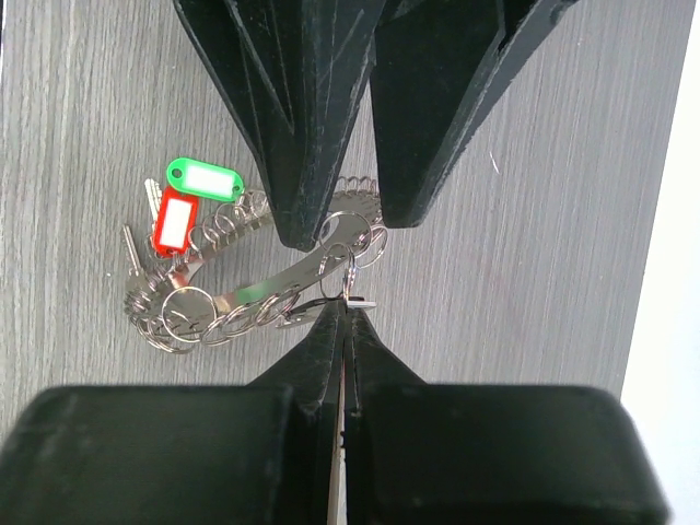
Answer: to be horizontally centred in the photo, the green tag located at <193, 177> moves right.
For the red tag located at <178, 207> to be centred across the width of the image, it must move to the right.
